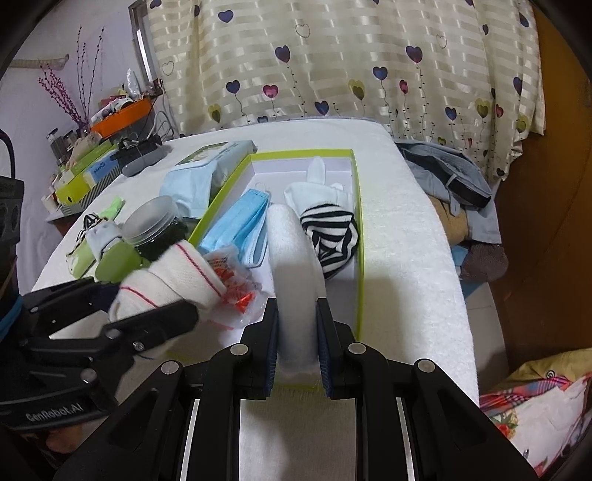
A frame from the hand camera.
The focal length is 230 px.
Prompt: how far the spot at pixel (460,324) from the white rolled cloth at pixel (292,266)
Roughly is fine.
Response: Best guess: 6 in.

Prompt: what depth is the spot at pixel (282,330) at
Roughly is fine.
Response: 4 in, roughly.

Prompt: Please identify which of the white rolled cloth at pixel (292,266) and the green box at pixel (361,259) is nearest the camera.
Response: Closer: the white rolled cloth

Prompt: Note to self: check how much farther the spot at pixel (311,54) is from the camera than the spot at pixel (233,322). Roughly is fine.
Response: Roughly 12 in farther from the camera.

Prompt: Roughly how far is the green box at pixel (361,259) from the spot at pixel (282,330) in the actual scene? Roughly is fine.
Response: Close to 3 in.

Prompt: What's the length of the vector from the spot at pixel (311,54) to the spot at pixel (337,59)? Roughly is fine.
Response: About 3 in, straight-line.

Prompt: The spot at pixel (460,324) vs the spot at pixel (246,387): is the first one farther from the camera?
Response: yes

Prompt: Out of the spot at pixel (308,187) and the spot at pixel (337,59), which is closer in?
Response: I'd say the spot at pixel (308,187).

